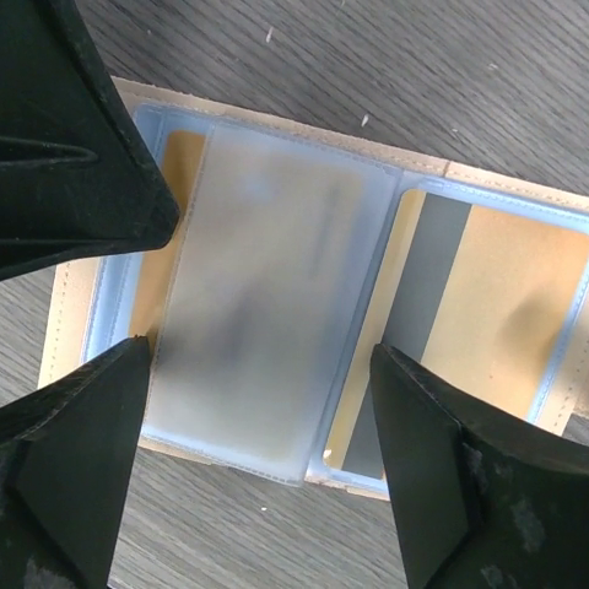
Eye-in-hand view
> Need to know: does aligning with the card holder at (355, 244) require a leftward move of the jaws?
no
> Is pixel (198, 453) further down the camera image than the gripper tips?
yes
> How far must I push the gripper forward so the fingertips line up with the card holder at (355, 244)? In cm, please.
around 2.5 cm
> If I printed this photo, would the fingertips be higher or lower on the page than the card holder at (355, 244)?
lower
